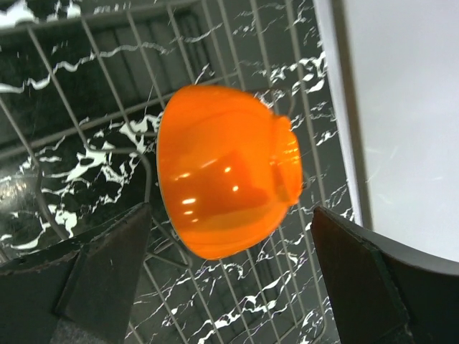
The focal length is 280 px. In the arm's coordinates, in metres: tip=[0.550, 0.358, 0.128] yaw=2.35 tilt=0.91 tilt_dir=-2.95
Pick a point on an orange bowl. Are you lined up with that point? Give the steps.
Orange bowl: at (230, 171)
Where the gripper would land if lowered vertically: (228, 211)
Error right in the picture ≈ 0.001 m
Error up in the picture ≈ 0.021 m
Picture right, in the arm's axes = (cos(yaw), sin(yaw)) = (cos(2.35), sin(2.35)) = (-0.703, 0.711)
Picture up, in the arm's axes = (-sin(yaw), cos(yaw)) = (-0.711, -0.703)
Move = error right * picture right + error up * picture up = 0.001 * (-0.703, 0.711) + 0.021 * (-0.711, -0.703) = (-0.016, -0.014) m
Target = tip + move = (0.550, 0.358) + (-0.016, -0.014) = (0.534, 0.344) m
Distance to move = sqrt((-0.016)^2 + (-0.014)^2) = 0.021 m
Lined up (within 0.02 m)? 0.021 >= 0.02, so no
